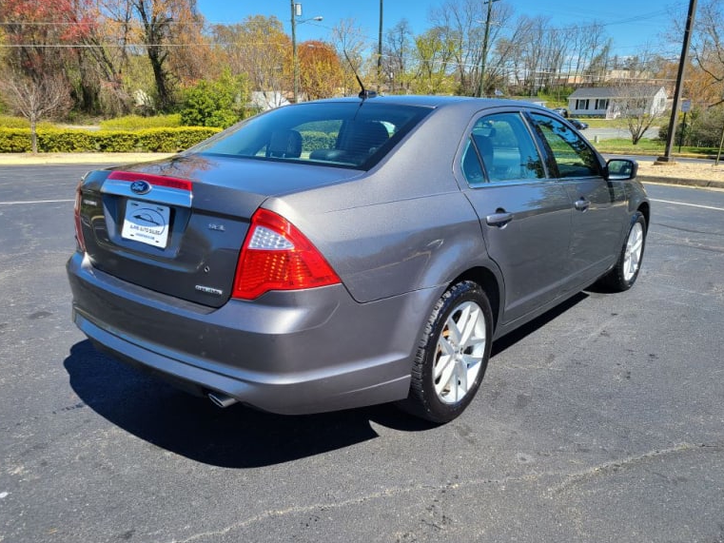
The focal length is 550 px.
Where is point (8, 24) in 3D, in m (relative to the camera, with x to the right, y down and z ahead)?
(-22.18, -15.49, 34.03)

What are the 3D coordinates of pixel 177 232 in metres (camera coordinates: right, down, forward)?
(-0.75, -0.16, 2.23)

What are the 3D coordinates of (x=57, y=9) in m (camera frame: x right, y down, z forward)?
(-18.97, -16.30, 33.89)

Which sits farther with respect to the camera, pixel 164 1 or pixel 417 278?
pixel 164 1

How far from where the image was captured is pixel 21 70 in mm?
34284

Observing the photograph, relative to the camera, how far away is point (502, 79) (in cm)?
6730

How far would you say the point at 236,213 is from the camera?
2076 millimetres

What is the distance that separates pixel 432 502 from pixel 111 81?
42.3 metres

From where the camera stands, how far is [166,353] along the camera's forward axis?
2.26m

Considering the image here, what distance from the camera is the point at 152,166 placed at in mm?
2584

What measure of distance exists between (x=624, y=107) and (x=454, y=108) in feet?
147

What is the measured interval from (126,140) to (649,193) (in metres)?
22.5

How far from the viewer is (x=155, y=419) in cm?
281

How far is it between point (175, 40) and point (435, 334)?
43.1 metres

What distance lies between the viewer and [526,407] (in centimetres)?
302

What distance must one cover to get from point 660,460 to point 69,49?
1646 inches

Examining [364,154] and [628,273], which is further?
[628,273]

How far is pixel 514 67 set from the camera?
67.9 m

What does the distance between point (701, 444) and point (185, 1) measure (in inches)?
1704

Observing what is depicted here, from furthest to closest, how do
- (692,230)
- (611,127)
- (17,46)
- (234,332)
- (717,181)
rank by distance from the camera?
1. (611,127)
2. (17,46)
3. (717,181)
4. (692,230)
5. (234,332)

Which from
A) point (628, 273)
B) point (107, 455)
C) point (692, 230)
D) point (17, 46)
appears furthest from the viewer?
point (17, 46)

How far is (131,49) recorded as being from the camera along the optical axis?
3880 centimetres

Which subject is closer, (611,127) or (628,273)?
(628,273)
